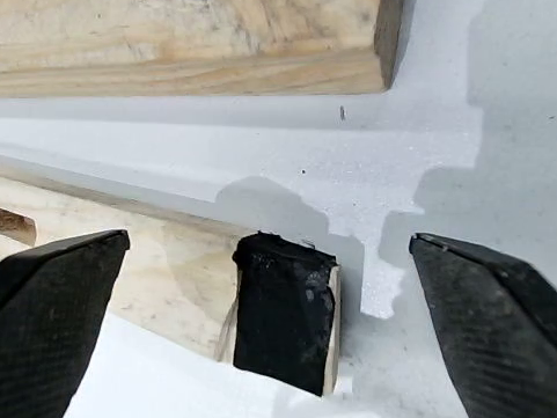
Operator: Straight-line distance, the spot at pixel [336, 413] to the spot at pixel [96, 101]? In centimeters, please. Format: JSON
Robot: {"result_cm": 16.7}
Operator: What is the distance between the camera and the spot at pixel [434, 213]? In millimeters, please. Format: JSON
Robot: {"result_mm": 105}
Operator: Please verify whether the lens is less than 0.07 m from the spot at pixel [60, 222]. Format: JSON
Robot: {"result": false}
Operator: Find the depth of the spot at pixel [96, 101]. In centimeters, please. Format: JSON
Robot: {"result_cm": 16.7}
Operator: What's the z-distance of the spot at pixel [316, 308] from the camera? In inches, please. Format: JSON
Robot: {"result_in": 4.1}
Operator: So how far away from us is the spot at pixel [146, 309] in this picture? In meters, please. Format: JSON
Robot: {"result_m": 0.127}
